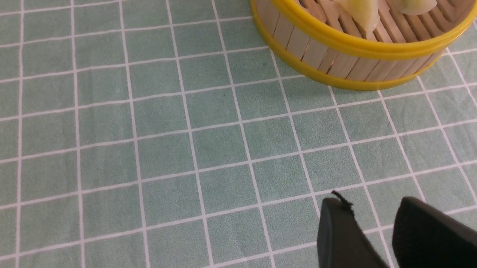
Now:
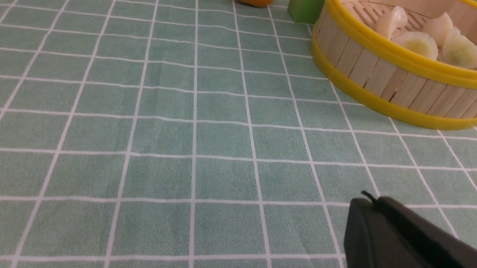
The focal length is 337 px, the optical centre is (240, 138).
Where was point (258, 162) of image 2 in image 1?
[200, 173]
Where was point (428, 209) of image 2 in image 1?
[354, 189]
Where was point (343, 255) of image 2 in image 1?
[275, 252]
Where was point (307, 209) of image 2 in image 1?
[244, 214]
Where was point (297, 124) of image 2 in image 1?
[236, 118]
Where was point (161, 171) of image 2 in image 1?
[113, 204]
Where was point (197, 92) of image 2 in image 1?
[132, 100]
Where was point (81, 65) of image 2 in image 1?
[12, 94]
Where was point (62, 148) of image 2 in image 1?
[21, 199]
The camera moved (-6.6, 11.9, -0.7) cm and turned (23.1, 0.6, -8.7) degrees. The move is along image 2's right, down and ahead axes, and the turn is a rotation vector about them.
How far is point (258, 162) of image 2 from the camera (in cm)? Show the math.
Match in image 1: (200, 173)
Lens distortion: small
Corrected for the turn = (200, 173) rotated by (-23.1, -0.6, 8.7) degrees = (174, 316)
Shift in y = 316 - 162 = 154 px
Pixels from centre = 316 - 138 = 178 px
Depth = (focal length * move down - pixels from centre * move ahead) / shift = (337 * 11.9 - 178 * (-0.7)) / 154 = (4010.3 - (-124.6)) / 154 = 4134.9 / 154 = 26.8 cm
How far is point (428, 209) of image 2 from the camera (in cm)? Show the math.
Match in image 1: (354, 189)
Lens distortion: small
Corrected for the turn = (354, 189) rotated by (-23.1, -0.6, 8.7) degrees = (347, 366)
Shift in y = 366 - 209 = 157 px
Pixels from centre = 366 - 138 = 228 px
Depth = (focal length * move down - pixels from centre * move ahead) / shift = (337 * 11.9 - 228 * (-0.7)) / 157 = (4010.3 - (-159.6)) / 157 = 4169.9 / 157 = 26.6 cm
